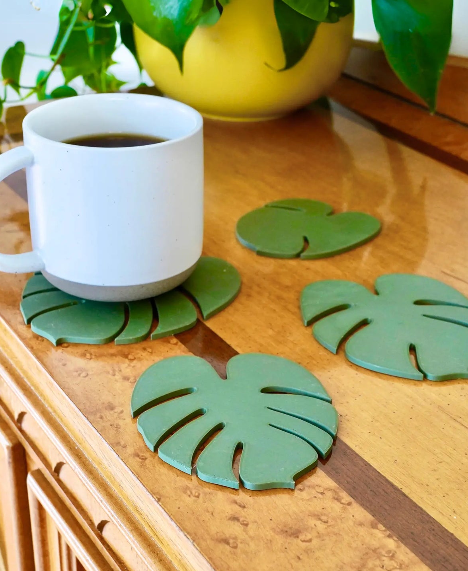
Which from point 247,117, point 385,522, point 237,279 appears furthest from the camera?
point 247,117

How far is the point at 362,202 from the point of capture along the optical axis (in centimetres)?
58

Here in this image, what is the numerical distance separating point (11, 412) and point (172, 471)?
0.52ft

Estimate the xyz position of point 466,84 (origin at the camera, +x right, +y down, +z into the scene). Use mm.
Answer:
(225, -195, 666)

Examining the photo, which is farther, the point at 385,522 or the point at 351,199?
the point at 351,199

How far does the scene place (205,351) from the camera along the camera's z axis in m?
0.40

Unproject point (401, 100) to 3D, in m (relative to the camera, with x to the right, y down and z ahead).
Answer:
(0.18, -0.20, 0.72)

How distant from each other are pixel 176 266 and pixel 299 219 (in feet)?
0.51

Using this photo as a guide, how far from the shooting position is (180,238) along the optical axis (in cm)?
41

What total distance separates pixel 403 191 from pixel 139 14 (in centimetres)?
27

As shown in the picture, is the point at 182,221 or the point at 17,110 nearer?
the point at 182,221

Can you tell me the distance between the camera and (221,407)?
1.15 ft

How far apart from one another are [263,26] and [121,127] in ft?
0.77

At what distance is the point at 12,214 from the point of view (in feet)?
1.78

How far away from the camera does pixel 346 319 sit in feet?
1.39

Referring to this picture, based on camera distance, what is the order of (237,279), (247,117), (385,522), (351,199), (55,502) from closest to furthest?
(385,522), (55,502), (237,279), (351,199), (247,117)

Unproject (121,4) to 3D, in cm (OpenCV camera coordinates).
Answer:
(-11, -26, 64)

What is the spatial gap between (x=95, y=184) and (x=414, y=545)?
0.24 m

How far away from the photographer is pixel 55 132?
44cm

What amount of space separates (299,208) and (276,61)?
0.18 metres

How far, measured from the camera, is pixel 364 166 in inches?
25.3

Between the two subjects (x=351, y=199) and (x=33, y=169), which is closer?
(x=33, y=169)

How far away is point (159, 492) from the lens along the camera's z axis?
307mm
